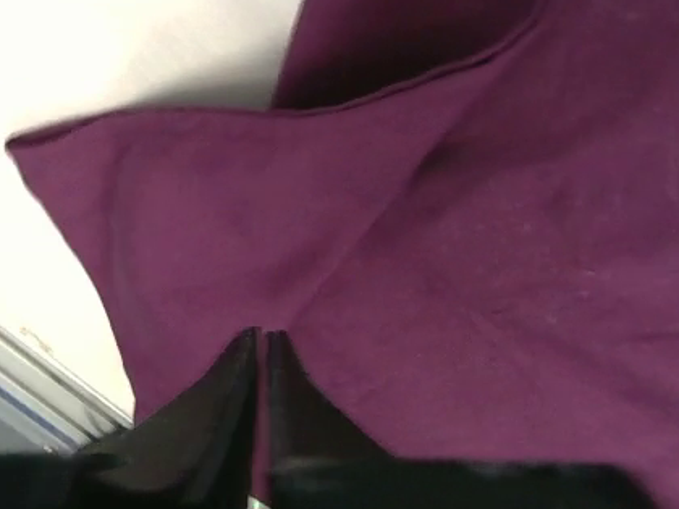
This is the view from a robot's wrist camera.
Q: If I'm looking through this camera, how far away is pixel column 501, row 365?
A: 22.4 centimetres
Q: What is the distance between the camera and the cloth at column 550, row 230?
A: 18.5 centimetres
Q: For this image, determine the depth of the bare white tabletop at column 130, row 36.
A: 17.8 centimetres
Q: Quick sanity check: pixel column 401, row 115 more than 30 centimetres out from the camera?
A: no
